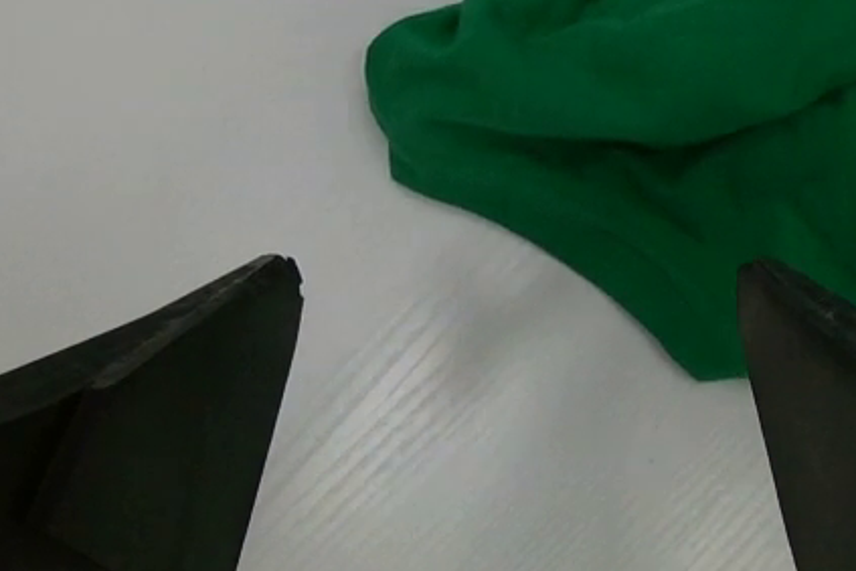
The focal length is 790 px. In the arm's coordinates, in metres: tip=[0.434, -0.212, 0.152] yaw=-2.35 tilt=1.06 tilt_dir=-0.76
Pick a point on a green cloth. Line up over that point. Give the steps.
Green cloth: at (814, 100)
Where the gripper would land: (551, 288)
Gap right in the picture ≈ 0.080 m
Gap up in the picture ≈ 0.053 m
Picture right, in the arm's axes = (cos(yaw), sin(yaw)) = (cos(-2.35), sin(-2.35)) = (-0.703, -0.711)
Picture up, in the arm's axes = (-sin(yaw), cos(yaw)) = (0.711, -0.703)
Move = gap right · picture right + gap up · picture up = 0.080 · (-0.703, -0.711) + 0.053 · (0.711, -0.703) = (-0.019, -0.094) m
Goal = tip + move = (0.434, -0.212) + (-0.019, -0.094) = (0.415, -0.306) m
Distance to move = √((-0.019)² + (-0.094)²) = 0.096 m
Lined up already (within 0.02 m)? 0.096 ≥ 0.02, so no
